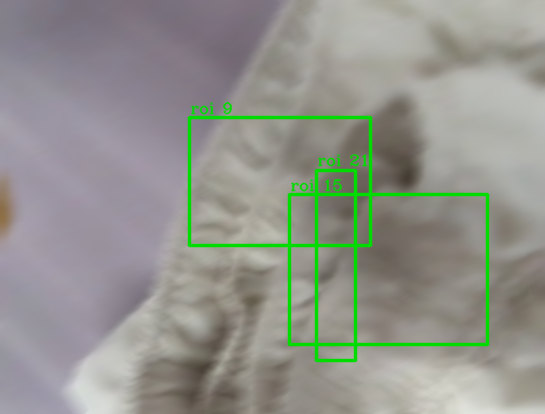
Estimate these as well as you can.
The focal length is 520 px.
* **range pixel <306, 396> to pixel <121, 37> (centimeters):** 13.8
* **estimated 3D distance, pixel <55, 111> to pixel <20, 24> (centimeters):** 4.5
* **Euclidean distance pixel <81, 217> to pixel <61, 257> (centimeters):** 2.2
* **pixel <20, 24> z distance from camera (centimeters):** 19.0
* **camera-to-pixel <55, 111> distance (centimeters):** 19.1
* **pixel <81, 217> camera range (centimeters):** 19.5
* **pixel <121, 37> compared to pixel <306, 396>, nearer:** pixel <306, 396>
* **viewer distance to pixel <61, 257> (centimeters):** 20.2
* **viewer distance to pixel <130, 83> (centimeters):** 17.8
